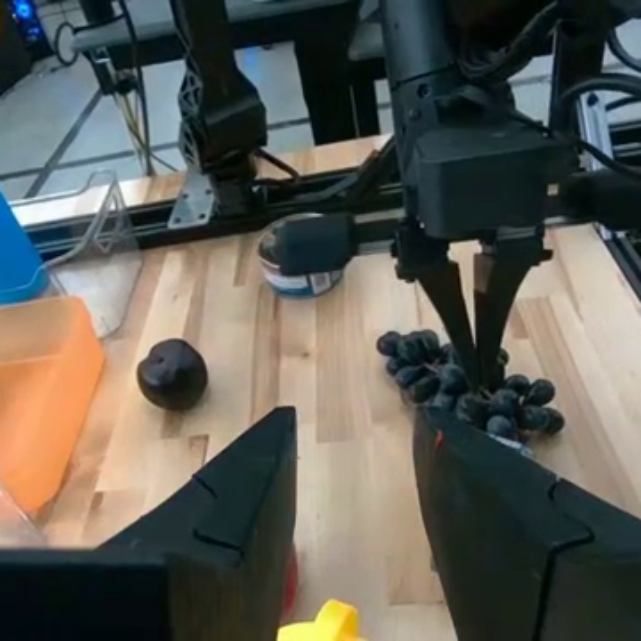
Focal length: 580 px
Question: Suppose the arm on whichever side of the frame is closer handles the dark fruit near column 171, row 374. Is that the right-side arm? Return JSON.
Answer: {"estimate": "no"}

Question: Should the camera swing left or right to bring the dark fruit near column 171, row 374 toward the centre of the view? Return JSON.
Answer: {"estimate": "left"}

